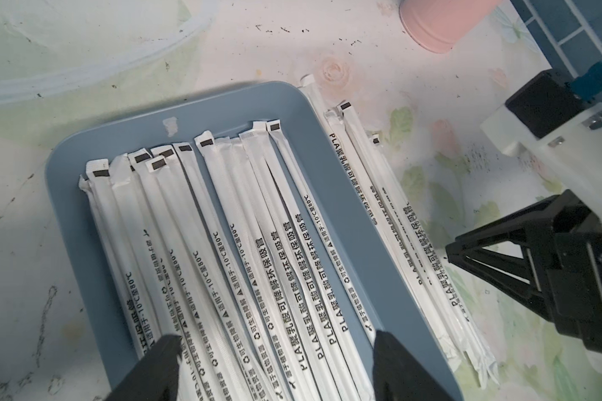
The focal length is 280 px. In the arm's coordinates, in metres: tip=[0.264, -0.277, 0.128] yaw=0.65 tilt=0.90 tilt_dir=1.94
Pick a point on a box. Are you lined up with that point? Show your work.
Box: pixel (63, 177)
Spot straight below the gripper: (223, 318)
Gap right in the picture ≈ -0.104 m
Gap up in the picture ≈ 0.075 m
Picture right, in the arm's axes = (cos(yaw), sin(yaw)) = (cos(0.65), sin(0.65)) = (0.796, 0.605)
Picture up, in the arm's axes = (-sin(yaw), cos(yaw)) = (-0.605, 0.796)
Move = gap right × picture right + gap up × picture up = -0.104 × (0.796, 0.605) + 0.075 × (-0.605, 0.796) = (-0.128, -0.003) m
Target = tip + move = (0.264, -0.277) + (-0.128, -0.003) = (0.136, -0.280) m
Distance to move = √((-0.128)² + (-0.003)²) = 0.128 m
Lined up (within 0.02 m)? 0.128 ≥ 0.02, so no
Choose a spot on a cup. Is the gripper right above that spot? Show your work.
Cup: pixel (450, 1)
Spot straight below the gripper: (223, 318)
Gap right in the picture ≈ 0.230 m
Gap up in the picture ≈ 0.306 m
Picture right, in the arm's axes = (cos(yaw), sin(yaw)) = (cos(0.65), sin(0.65)) = (0.796, 0.605)
Picture up, in the arm's axes = (-sin(yaw), cos(yaw)) = (-0.605, 0.796)
Move = gap right × picture right + gap up × picture up = 0.230 × (0.796, 0.605) + 0.306 × (-0.605, 0.796) = (-0.002, 0.383) m
Target = tip + move = (0.264, -0.277) + (-0.002, 0.383) = (0.262, 0.106) m
Distance to move = √((-0.002)² + 0.383²) = 0.383 m
Lined up (within 0.02 m)? 0.383 ≥ 0.02, so no
